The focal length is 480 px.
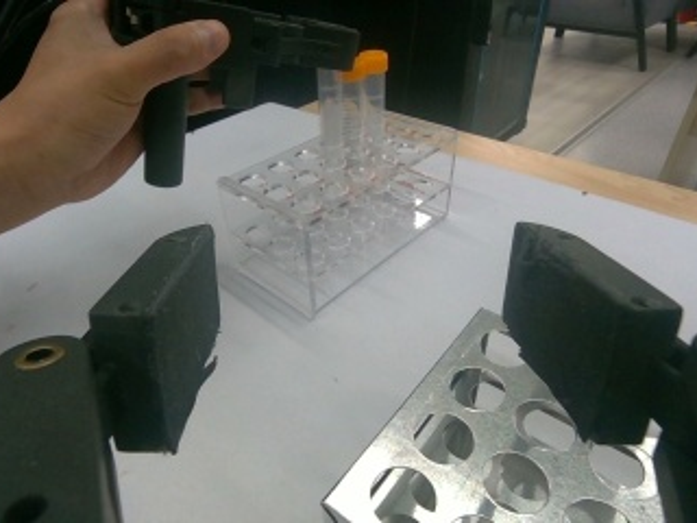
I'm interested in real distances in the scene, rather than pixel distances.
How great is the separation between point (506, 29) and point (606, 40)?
2550 mm

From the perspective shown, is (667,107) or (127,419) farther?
(667,107)

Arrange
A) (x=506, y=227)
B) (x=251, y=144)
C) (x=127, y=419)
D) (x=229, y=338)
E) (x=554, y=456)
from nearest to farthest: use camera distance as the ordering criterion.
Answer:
(x=127, y=419), (x=554, y=456), (x=229, y=338), (x=506, y=227), (x=251, y=144)

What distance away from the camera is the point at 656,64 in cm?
300.7

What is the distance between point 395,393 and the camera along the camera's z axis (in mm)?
252

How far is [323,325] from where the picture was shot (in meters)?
0.293

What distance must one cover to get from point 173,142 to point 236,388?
5.92 inches

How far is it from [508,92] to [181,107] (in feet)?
5.764

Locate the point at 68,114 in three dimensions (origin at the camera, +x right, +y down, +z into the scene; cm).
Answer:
(-13.3, -7.0, 21.8)

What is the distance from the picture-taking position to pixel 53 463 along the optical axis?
0.048 m

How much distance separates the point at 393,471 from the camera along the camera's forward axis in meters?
0.144

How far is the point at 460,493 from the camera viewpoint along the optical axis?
0.135 meters

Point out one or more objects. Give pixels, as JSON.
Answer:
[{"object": "clear acrylic tube rack", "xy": [336, 223]}]

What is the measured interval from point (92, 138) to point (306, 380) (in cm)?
16.6

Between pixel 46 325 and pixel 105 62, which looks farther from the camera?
pixel 46 325

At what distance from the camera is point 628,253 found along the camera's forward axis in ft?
1.123

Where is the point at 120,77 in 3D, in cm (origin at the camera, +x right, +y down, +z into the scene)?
(-10.8, -8.7, 21.9)

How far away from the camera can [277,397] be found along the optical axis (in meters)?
0.250
